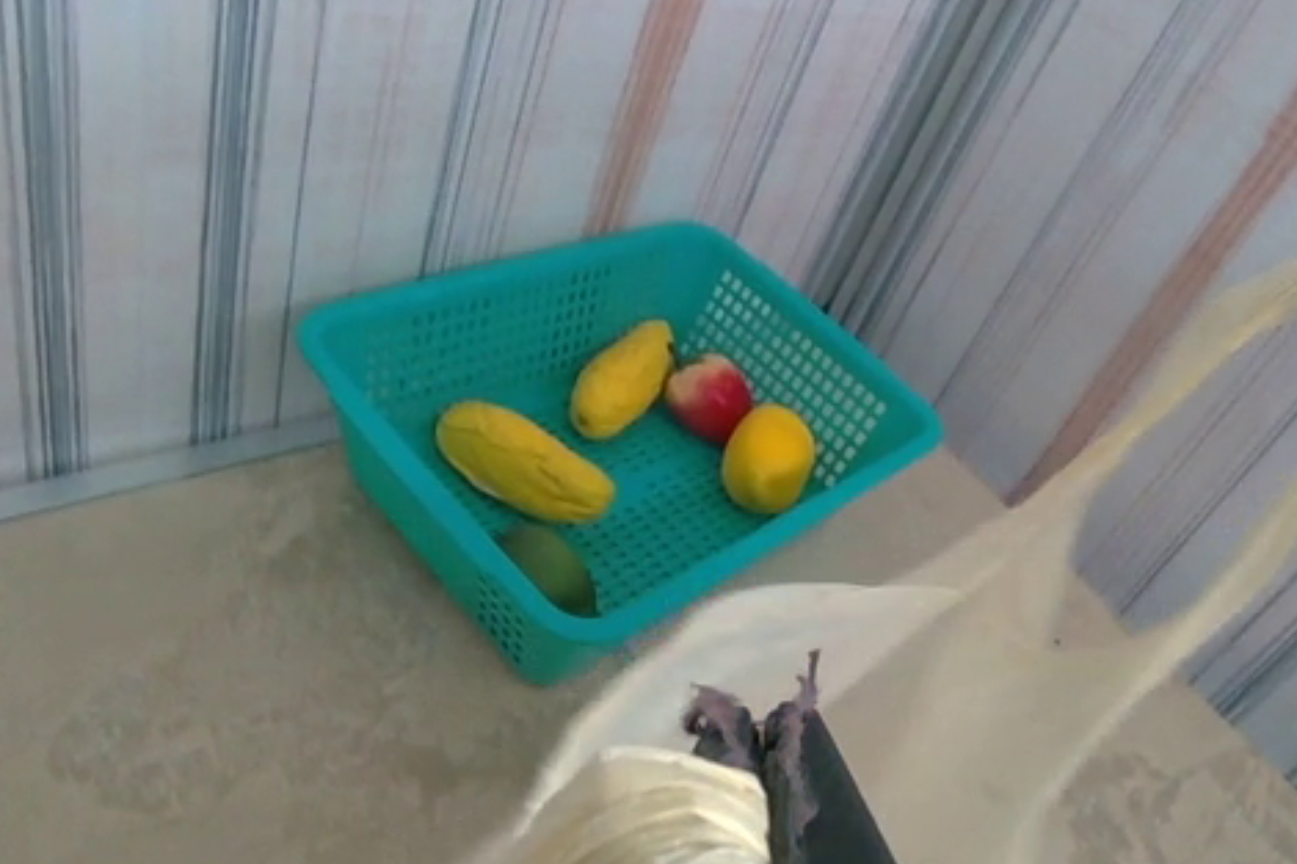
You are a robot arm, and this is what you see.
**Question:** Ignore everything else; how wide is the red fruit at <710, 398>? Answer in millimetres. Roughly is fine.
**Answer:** Side to side, the width of the red fruit at <710, 398> is about 58 millimetres.

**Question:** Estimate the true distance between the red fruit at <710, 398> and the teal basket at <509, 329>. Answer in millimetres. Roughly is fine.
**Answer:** Measured in 3D, the distance from the red fruit at <710, 398> to the teal basket at <509, 329> is 151 millimetres.

